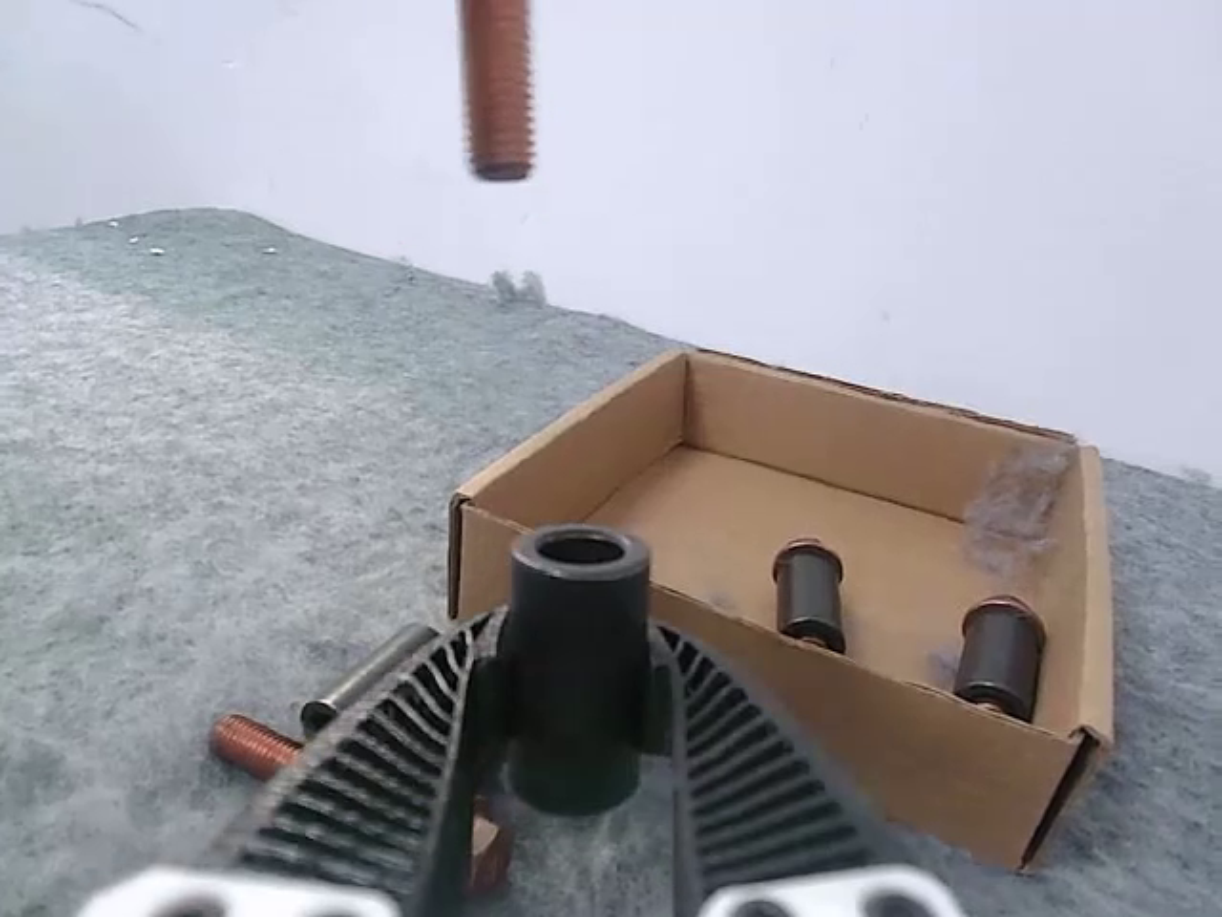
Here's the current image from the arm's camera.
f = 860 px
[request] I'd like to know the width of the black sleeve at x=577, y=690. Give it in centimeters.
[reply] I'd estimate 2.0 cm.
